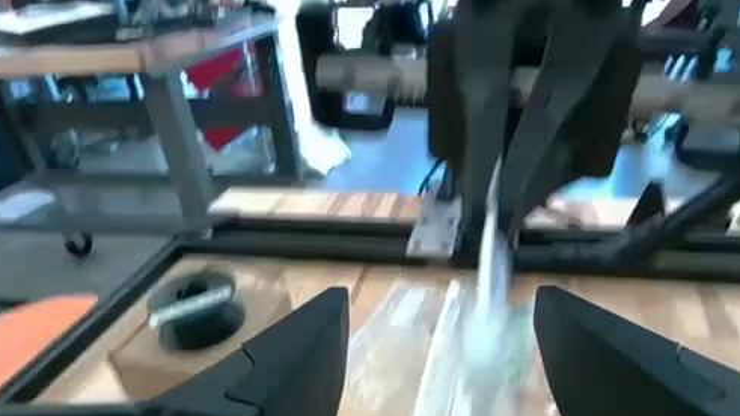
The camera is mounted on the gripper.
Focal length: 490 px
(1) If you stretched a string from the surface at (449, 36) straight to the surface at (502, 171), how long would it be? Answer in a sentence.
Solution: As the crow flies, the surface at (449, 36) to the surface at (502, 171) is 0.062 m.
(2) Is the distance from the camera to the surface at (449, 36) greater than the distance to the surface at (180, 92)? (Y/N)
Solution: N
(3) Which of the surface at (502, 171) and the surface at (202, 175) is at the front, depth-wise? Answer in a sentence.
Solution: Depth-wise, of the surface at (502, 171) and the surface at (202, 175), the nearer is the surface at (502, 171).
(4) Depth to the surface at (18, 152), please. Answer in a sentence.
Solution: The distance between the lens and the surface at (18, 152) is 2.152 m.
